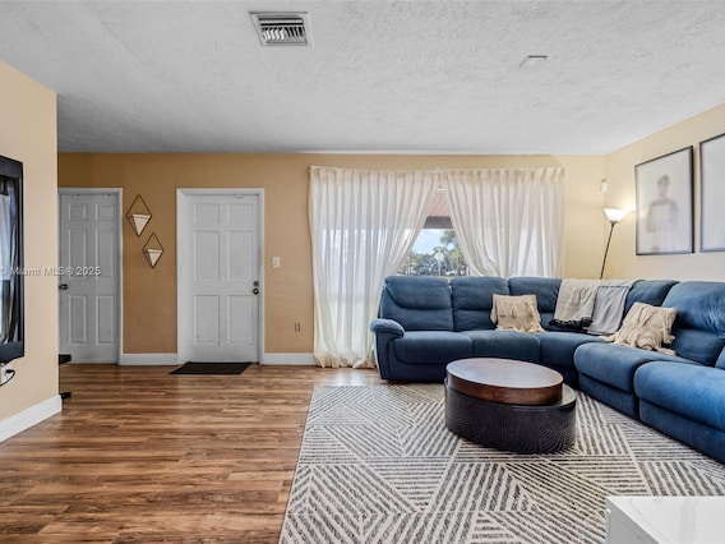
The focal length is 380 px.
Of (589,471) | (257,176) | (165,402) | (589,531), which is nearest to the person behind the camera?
(589,531)

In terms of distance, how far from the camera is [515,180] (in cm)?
464

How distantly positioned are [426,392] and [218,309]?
269 cm

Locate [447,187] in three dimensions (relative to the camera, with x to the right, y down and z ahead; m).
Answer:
(1.02, -1.03, 4.63)

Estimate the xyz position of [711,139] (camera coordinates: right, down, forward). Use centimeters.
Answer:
(293, -111, 331)

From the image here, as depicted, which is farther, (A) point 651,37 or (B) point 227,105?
(B) point 227,105

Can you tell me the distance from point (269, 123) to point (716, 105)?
3853 millimetres

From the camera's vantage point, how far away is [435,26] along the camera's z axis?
7.05 feet

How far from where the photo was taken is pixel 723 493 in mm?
1990

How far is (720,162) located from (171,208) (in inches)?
212

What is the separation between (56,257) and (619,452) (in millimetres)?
4295

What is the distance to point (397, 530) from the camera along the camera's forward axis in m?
1.67

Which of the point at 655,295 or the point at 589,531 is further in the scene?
the point at 655,295

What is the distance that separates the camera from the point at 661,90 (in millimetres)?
3012

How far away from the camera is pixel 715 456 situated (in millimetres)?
2306

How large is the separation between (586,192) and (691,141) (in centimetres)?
124

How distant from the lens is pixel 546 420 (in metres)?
2.35

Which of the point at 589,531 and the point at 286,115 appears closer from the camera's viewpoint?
the point at 589,531

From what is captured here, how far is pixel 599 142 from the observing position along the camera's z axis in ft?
13.9

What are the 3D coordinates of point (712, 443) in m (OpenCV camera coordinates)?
(2.04, 1.01, 2.30)

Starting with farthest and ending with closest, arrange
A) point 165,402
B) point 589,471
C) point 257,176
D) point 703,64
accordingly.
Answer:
point 257,176
point 165,402
point 703,64
point 589,471

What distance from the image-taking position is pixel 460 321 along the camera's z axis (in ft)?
14.0

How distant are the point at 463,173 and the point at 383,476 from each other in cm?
363
